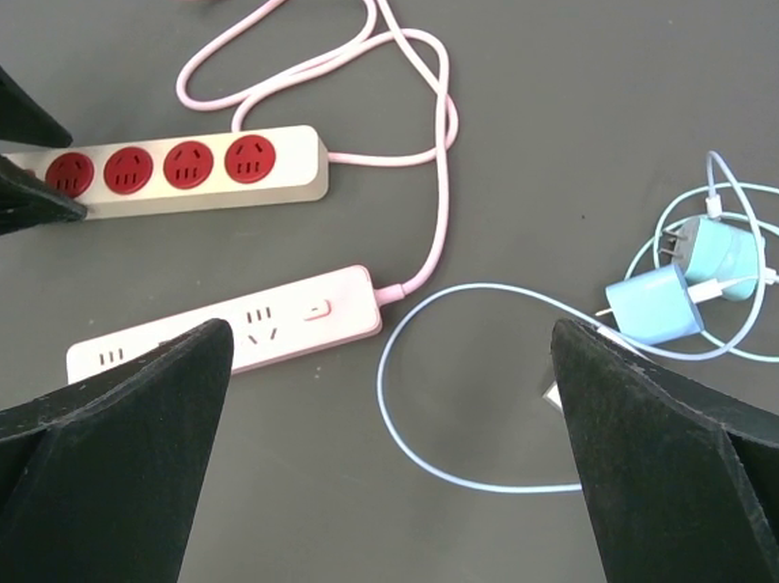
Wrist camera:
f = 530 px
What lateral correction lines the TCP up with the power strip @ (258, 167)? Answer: Left by 3.8 in.
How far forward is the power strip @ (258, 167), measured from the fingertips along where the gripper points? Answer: 8.1 in.
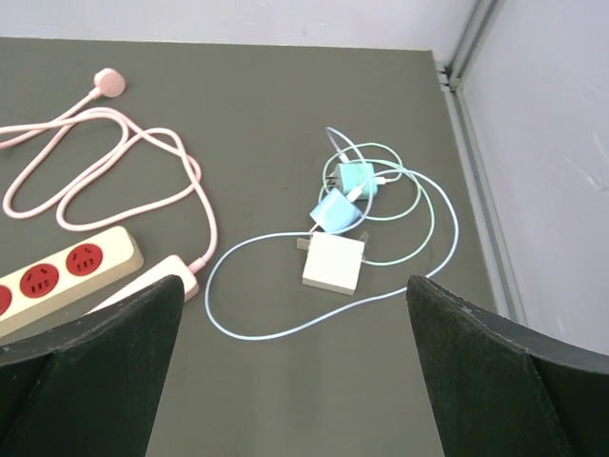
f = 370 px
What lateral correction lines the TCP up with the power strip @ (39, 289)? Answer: Left by 10.2 in.
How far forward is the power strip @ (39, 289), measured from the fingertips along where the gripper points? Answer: 4.4 in.
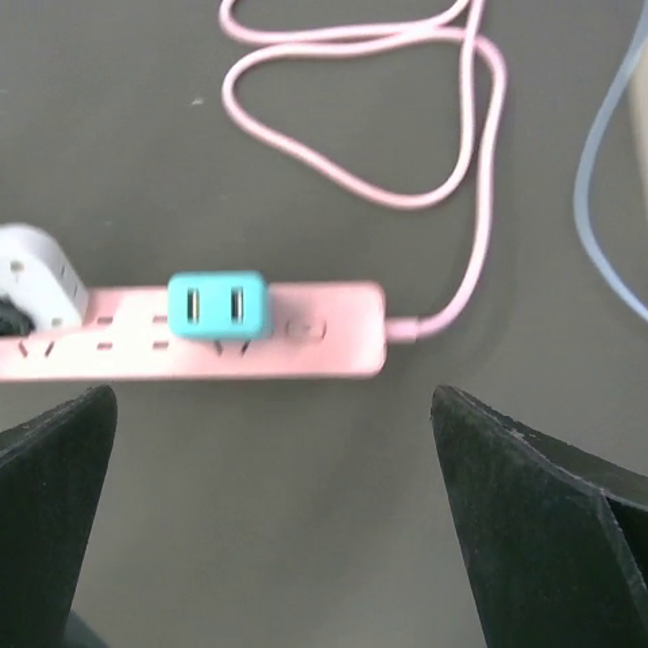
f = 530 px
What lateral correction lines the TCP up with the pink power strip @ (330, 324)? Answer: Right by 1.0 in.
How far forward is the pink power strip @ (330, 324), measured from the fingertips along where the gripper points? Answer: 3.3 in.
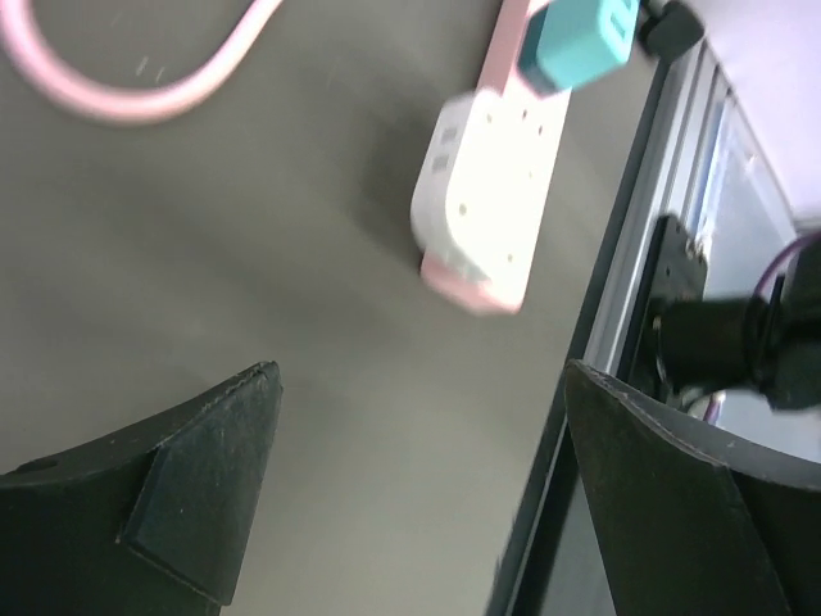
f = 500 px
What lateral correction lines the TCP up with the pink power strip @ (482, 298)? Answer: Right by 1.1 in.
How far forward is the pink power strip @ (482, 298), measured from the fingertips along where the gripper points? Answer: 2.5 in.
